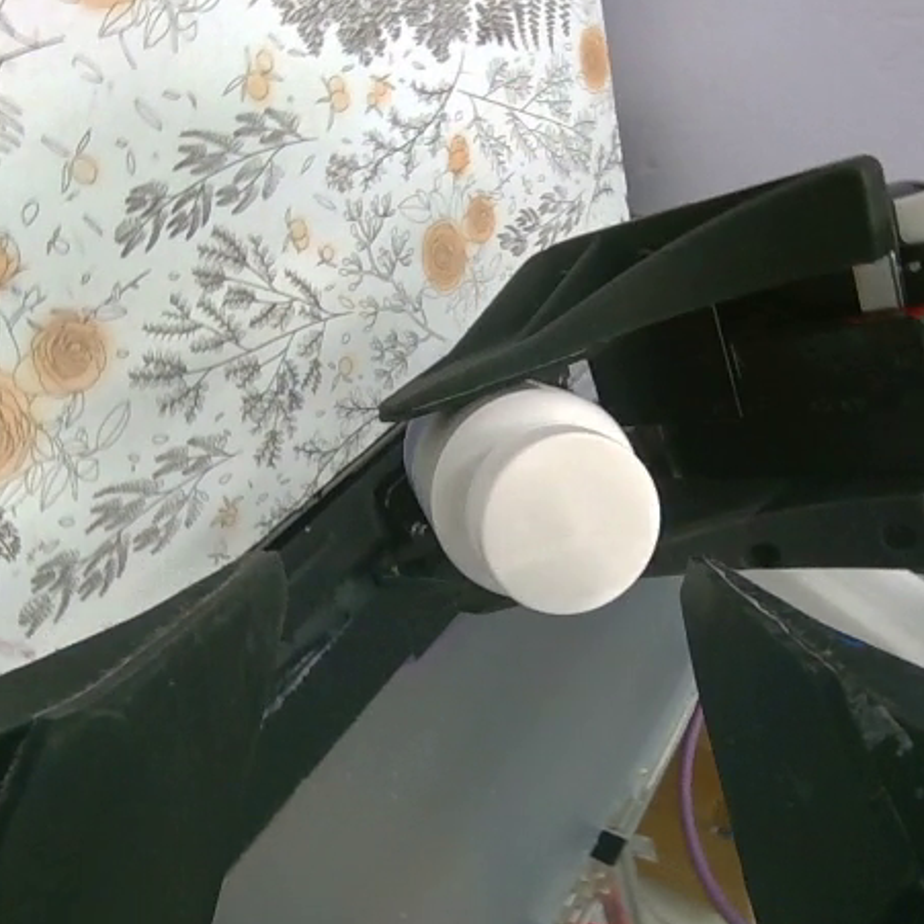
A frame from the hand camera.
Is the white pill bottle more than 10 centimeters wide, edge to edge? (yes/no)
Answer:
No.
